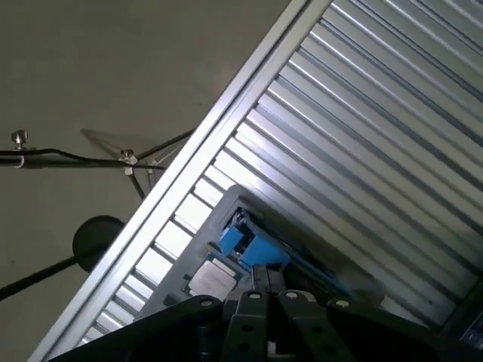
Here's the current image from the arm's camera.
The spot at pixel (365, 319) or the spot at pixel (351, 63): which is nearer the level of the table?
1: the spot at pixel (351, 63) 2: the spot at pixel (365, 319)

1

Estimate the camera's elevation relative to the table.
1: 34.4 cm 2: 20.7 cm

1

